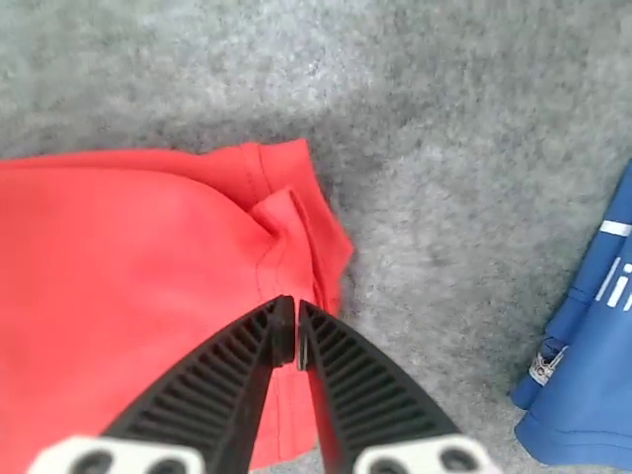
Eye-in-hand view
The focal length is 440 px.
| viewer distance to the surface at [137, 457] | 71 millimeters |
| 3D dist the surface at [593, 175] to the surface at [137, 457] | 190 millimeters |
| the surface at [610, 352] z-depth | 183 millimeters |
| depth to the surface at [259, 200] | 167 millimeters |
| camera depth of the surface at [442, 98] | 175 millimeters |
